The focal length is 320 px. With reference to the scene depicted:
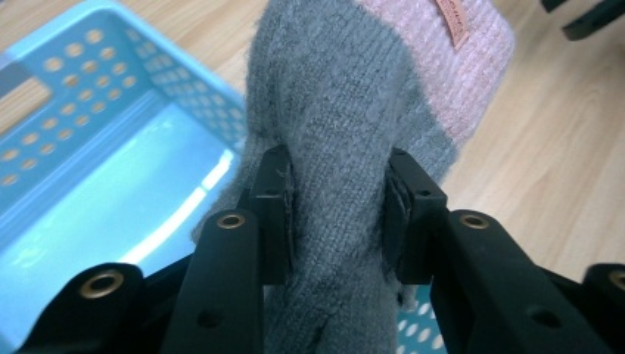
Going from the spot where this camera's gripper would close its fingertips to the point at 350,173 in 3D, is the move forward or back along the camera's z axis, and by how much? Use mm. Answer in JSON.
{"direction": "back", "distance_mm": 18}

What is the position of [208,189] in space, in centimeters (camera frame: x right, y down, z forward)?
(-8.3, 1.0, 25.4)

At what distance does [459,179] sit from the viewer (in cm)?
27.4

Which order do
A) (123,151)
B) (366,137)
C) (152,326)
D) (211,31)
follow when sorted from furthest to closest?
(211,31), (123,151), (366,137), (152,326)

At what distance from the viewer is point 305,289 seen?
0.295 feet

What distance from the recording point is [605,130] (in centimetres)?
30.3

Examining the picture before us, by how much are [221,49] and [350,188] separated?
260 millimetres

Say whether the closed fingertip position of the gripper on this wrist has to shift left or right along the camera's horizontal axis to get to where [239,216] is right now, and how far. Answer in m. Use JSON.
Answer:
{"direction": "left", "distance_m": 0.022}

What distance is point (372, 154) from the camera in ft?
0.299

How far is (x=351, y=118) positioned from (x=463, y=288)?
5.1 centimetres

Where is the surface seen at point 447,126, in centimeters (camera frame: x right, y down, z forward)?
(4.9, -1.9, 11.6)

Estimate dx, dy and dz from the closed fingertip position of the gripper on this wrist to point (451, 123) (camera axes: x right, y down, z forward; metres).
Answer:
(0.046, -0.015, 0.008)

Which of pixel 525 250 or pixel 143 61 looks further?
pixel 525 250

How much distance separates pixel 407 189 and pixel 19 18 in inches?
15.21

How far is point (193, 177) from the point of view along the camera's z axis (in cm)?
25.6

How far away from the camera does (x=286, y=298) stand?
0.092 meters

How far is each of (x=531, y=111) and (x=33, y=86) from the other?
44.4 centimetres

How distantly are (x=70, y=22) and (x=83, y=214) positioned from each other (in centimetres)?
13.2

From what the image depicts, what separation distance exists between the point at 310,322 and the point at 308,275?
14mm

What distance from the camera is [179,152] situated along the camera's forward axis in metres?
0.262

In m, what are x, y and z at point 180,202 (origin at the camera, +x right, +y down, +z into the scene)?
(-0.103, 0.020, 0.248)

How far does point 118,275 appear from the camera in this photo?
0.061 metres

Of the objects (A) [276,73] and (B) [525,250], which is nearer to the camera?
(A) [276,73]

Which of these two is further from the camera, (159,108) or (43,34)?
(159,108)

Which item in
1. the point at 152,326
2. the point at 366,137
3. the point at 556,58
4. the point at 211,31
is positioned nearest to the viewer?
the point at 152,326

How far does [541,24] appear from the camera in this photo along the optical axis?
1.123ft

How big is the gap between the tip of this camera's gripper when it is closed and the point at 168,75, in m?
0.174
